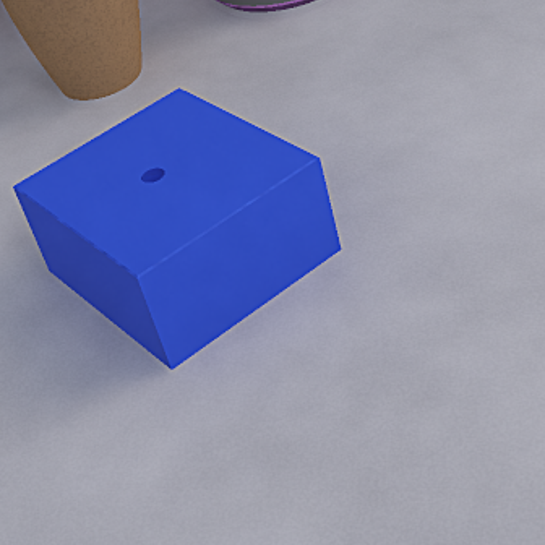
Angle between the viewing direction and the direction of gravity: 52 deg
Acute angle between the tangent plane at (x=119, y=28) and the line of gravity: 11 deg
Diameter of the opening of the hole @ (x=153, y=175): 0.7 centimetres
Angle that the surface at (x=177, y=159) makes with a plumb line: 90 deg
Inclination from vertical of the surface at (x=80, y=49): 12 deg
